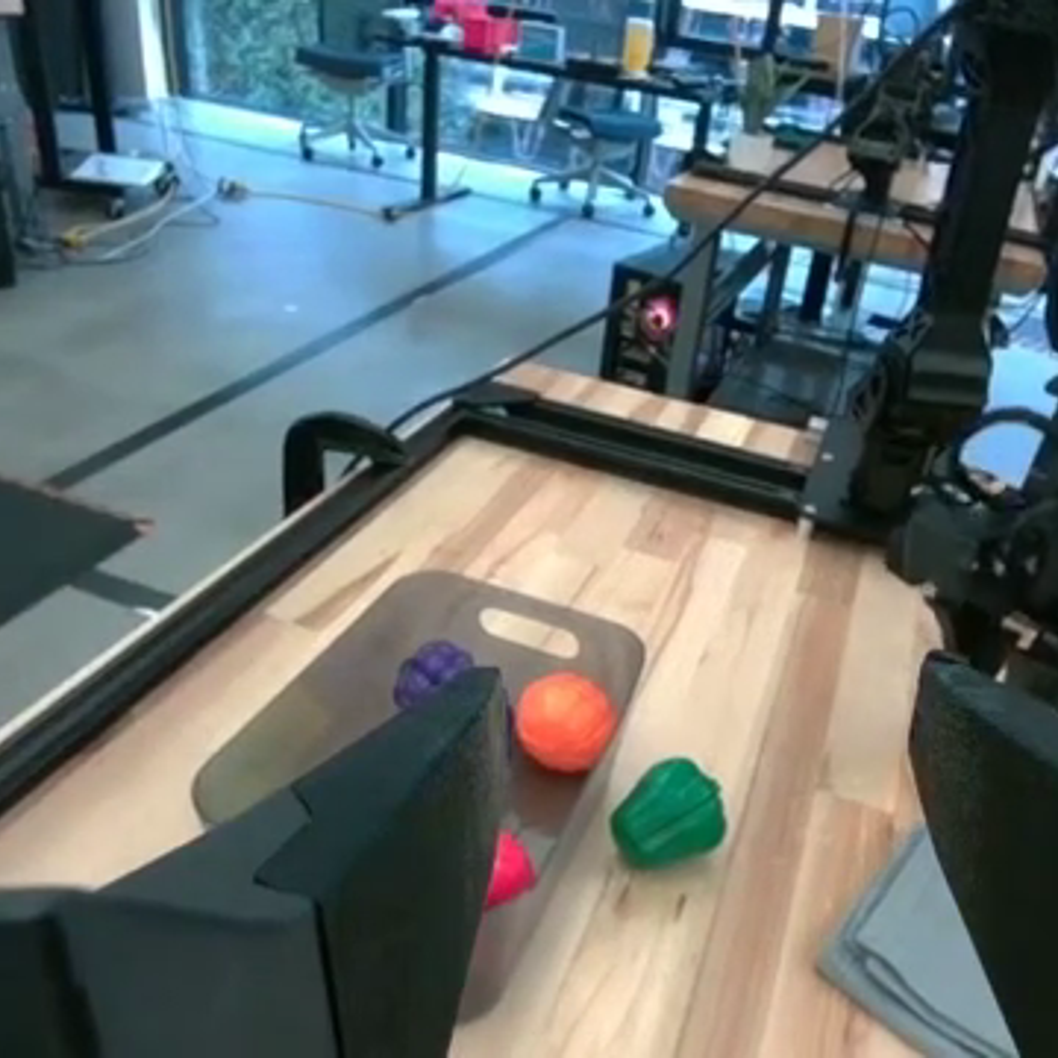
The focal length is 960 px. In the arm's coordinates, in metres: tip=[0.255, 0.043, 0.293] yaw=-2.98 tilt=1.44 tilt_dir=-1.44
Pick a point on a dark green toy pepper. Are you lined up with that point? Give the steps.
Dark green toy pepper: at (668, 818)
Where the gripper would land if it went straight down: below the image
Error right in the image ≈ 0.056 m
Error up in the image ≈ 0.247 m
Image right, in the arm's axes = (cos(yaw), sin(yaw)) = (cos(-2.98), sin(-2.98)) = (-0.987, -0.161)
Image up, in the arm's axes = (-sin(yaw), cos(yaw)) = (0.161, -0.987)
Move = error right × image right + error up × image up = 0.056 × (-0.987, -0.161) + 0.247 × (0.161, -0.987) = (-0.016, -0.253) m
Target = tip + move = (0.255, 0.043) + (-0.016, -0.253) = (0.239, -0.210) m
Length of the move = √((-0.016)² + (-0.253)²) = 0.254 m
Lined up (within 0.02 m)? 0.254 ≥ 0.02, so no
